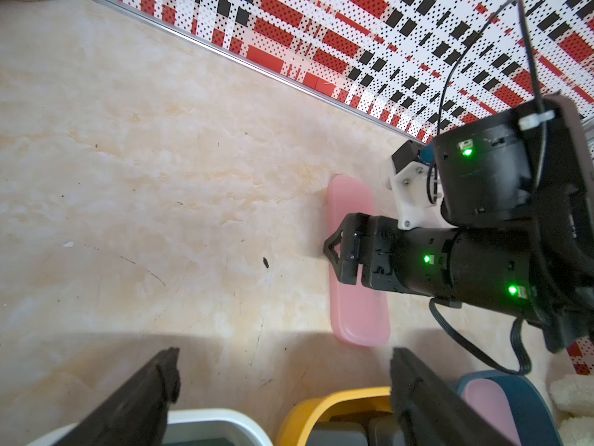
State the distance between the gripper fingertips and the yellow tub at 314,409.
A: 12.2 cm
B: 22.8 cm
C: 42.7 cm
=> A
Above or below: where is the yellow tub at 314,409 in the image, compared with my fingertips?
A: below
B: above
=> A
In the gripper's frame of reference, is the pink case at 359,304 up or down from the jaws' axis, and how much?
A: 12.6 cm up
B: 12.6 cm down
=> B
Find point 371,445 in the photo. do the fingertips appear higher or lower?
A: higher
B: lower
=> A
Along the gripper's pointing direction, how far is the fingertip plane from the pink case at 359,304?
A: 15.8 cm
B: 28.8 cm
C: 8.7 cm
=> A
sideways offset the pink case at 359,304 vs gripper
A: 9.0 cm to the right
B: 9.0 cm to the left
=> A
